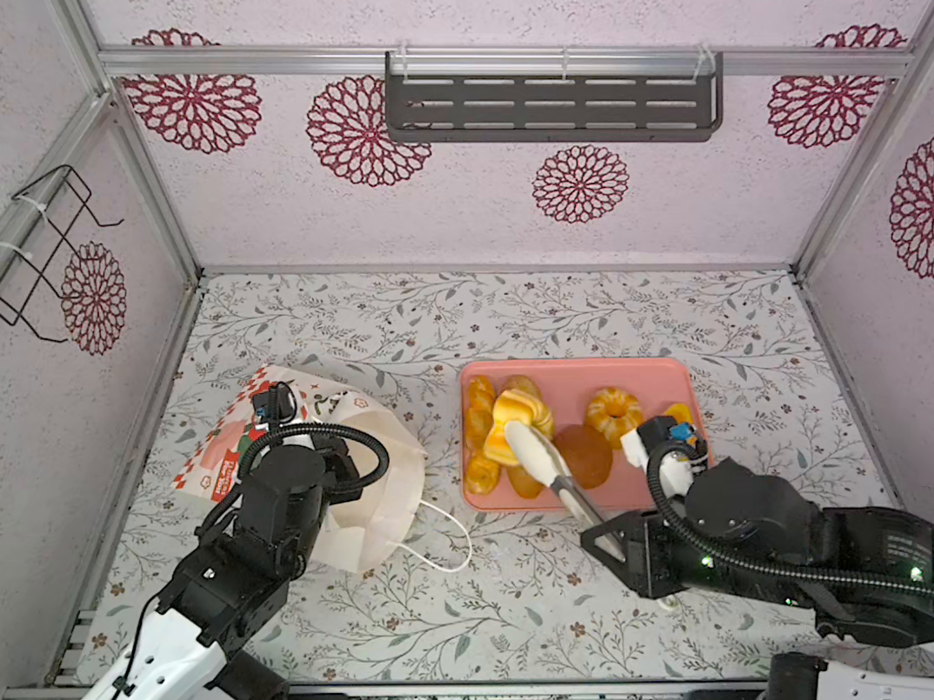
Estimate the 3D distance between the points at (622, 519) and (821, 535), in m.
0.159
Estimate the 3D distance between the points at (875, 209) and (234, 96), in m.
1.063
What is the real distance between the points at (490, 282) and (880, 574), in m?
0.877
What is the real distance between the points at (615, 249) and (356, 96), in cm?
56.5
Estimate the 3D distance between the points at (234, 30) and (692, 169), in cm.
76.5
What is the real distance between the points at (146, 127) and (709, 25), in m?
0.880
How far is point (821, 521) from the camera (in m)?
0.467
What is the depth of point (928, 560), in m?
0.423
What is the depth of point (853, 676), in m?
0.631
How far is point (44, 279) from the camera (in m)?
0.789
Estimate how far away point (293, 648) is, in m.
0.822
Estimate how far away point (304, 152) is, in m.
1.084
